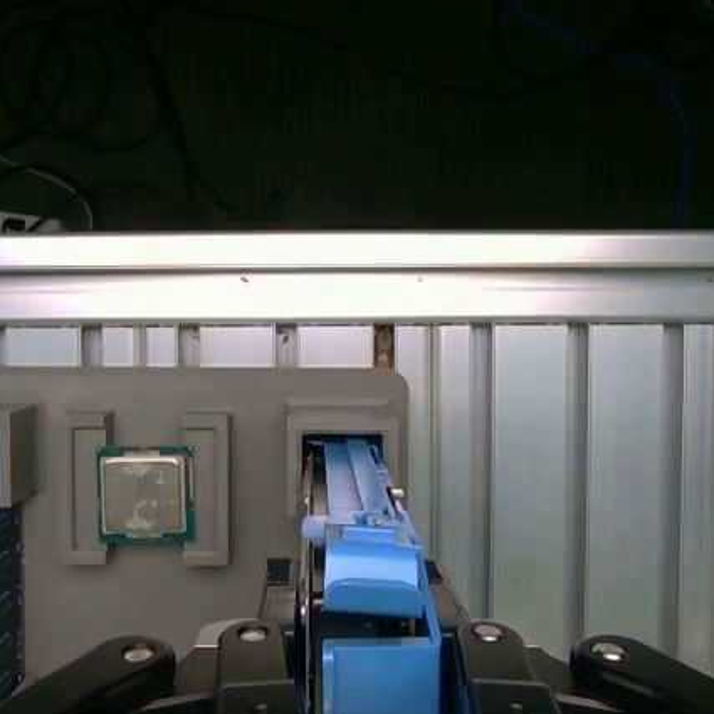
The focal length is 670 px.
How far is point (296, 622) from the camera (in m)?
0.122
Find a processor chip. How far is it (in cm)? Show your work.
Location: (147, 506)
Opposite edges: (145, 449), (145, 541)
Size in the image = 541 - 449 = 92 px
Physical size ≈ 3.6 cm
Distance from the camera = focal length · physical size / size in the image = 670 · 3.6 / 92 = 26.2 cm
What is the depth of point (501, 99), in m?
1.099
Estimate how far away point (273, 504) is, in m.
0.265
